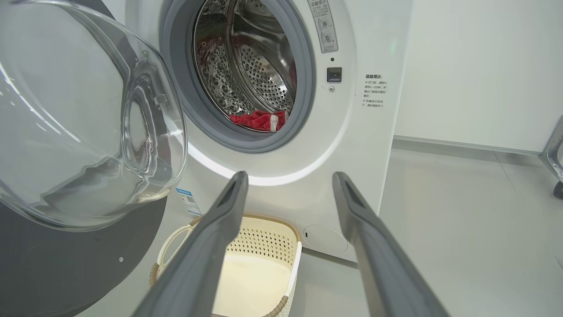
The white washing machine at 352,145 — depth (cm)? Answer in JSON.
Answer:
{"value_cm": 36.2}
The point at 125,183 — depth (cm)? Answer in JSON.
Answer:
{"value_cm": 24.8}
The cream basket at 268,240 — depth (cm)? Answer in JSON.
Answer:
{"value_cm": 56.4}
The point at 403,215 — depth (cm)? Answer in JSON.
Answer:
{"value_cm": 67.1}
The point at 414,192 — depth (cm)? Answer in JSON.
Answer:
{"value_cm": 74.6}
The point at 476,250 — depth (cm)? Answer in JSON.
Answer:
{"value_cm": 54.0}
